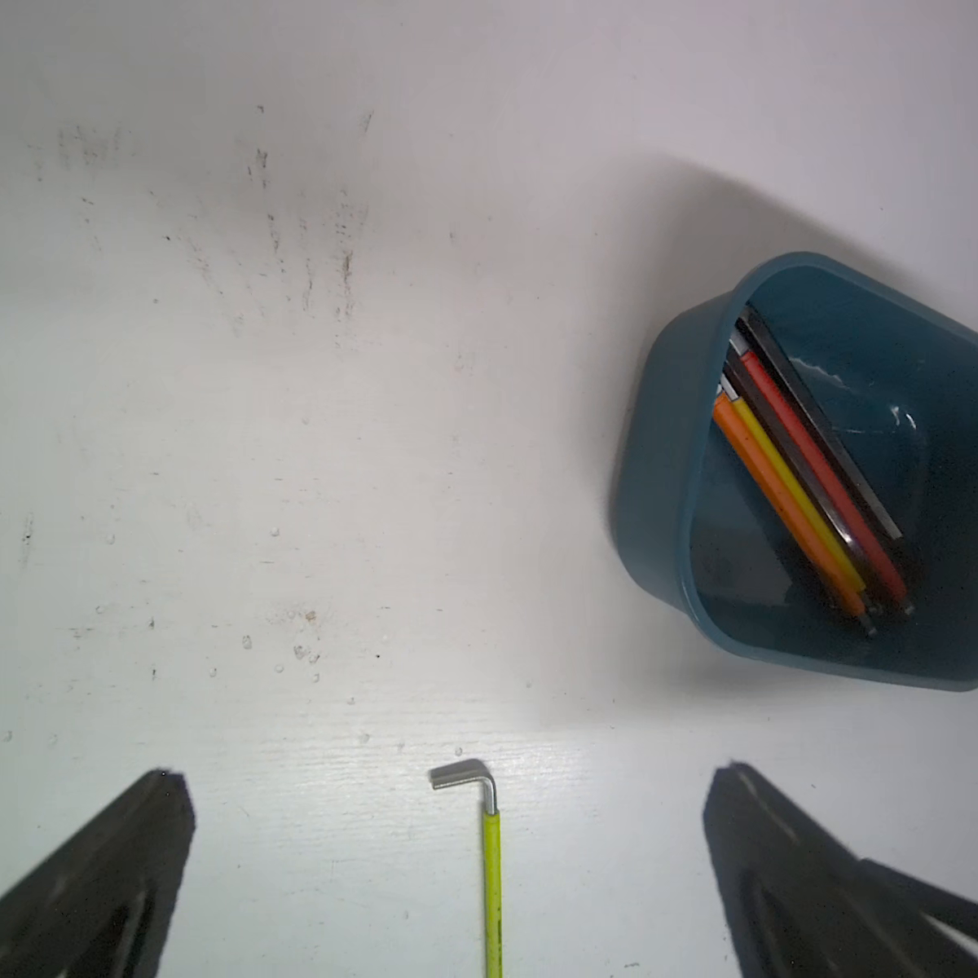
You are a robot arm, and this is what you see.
Question: How much reach is still needed along the approach axis to get level with the storage box at (662, 473), in millimetres?
Answer: 156

Question: In the gripper's frame, what is the left/right and up/down move toward the hex key at (492, 881), in millimetres? Use signs: + is left and down.
Answer: (-20, 202)

Question: Can you tell how far the hex key at (492, 881) is from the camera, in millimetres?
Answer: 273

Question: Is the storage box at (662, 473) leftward or rightward of the gripper?
Answer: right

